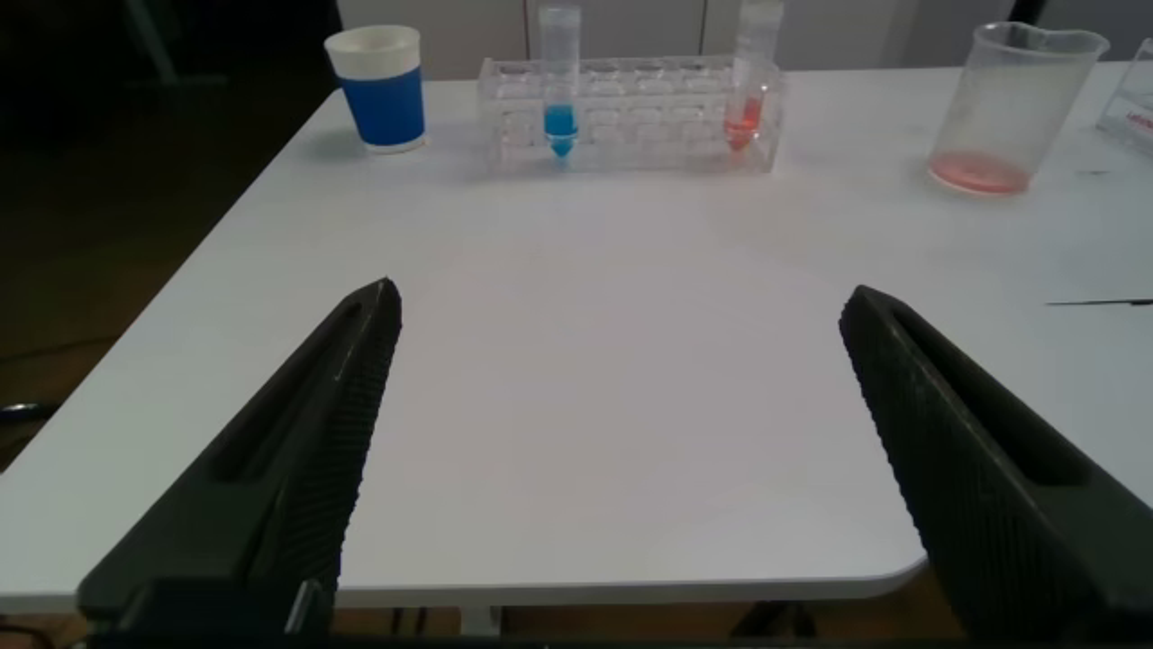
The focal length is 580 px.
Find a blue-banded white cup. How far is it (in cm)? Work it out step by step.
Position in the image: (373, 53)
Edges: (344, 91), (421, 87)
Apparent span = √((421 − 344)² + (91 − 87)²) = 77 px
Physical span ≈ 6.4 cm
Depth = focal length × physical span / apparent span = 580 × 6.4 / 77 = 48.2 cm
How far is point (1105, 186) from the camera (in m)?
0.449
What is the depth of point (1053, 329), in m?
0.330
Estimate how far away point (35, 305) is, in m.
1.631
